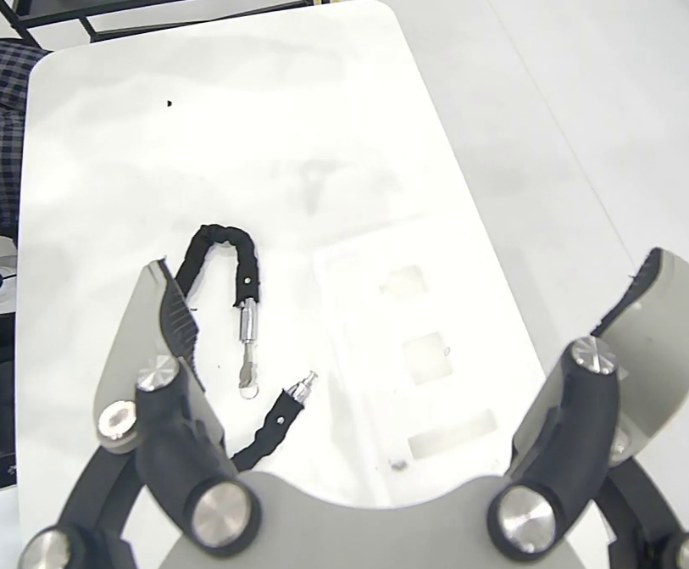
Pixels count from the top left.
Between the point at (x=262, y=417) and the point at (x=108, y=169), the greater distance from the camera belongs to the point at (x=108, y=169).
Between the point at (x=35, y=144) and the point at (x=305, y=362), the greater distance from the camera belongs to the point at (x=35, y=144).
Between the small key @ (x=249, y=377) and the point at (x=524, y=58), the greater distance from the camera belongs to the point at (x=524, y=58).
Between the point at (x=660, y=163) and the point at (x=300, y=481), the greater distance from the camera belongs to the point at (x=660, y=163).
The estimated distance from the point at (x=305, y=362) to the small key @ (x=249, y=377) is 6.5 cm.
